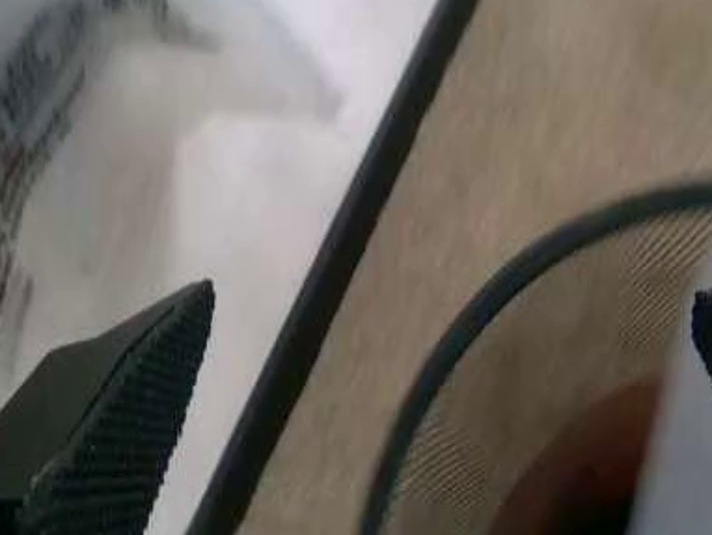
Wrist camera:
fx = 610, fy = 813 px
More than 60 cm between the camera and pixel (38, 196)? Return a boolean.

false

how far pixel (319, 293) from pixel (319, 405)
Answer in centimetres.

around 7.0 cm

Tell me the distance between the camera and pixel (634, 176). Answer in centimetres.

around 47.6 cm

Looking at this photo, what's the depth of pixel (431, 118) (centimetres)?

around 56.4 cm

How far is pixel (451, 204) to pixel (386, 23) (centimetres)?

around 12.6 cm

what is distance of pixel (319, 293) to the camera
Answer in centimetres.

around 50.0 cm

